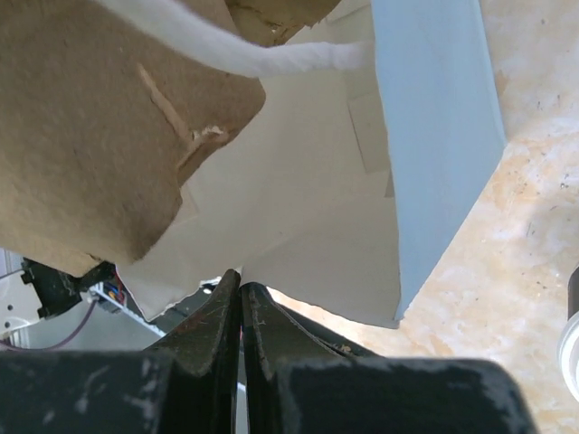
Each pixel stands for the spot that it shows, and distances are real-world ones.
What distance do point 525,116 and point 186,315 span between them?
454 millimetres

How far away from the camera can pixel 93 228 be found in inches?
2.71

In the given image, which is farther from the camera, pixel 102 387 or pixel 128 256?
pixel 128 256

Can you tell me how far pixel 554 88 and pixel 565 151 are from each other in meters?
0.046

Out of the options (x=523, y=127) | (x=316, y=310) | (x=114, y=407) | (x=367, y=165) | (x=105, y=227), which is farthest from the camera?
(x=316, y=310)

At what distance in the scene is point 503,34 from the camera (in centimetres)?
29.5

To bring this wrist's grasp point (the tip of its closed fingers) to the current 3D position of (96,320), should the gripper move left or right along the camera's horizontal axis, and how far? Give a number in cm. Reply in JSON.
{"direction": "left", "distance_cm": 32.7}

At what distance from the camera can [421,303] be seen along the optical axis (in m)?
0.386

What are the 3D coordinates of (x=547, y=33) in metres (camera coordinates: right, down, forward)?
(0.176, -0.126, 0.284)

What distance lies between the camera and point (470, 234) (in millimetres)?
346

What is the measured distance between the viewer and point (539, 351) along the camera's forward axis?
0.350 m

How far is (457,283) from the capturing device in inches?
14.34

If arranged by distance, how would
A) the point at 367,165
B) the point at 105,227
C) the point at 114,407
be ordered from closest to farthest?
the point at 114,407, the point at 105,227, the point at 367,165

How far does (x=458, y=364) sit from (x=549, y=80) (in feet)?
1.069

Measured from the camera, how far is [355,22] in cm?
31.7

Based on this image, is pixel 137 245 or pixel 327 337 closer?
pixel 137 245

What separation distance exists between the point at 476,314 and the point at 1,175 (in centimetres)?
38.4

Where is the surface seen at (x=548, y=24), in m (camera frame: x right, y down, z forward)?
(0.176, -0.131, 0.283)

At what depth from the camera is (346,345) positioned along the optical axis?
1.459 feet

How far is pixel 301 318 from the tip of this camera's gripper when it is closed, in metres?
0.329

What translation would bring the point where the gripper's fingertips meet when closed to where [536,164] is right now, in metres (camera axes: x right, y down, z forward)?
(0.203, -0.061, 0.162)

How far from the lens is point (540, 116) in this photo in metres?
0.300

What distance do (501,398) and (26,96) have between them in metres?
0.072

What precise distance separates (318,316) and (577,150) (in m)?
0.279

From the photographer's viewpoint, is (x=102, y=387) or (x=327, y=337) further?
(x=327, y=337)

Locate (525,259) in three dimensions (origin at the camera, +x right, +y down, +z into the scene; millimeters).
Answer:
(190, 34, 334)

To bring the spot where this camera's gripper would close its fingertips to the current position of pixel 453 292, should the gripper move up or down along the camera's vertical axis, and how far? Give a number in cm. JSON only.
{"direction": "down", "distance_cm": 4.7}
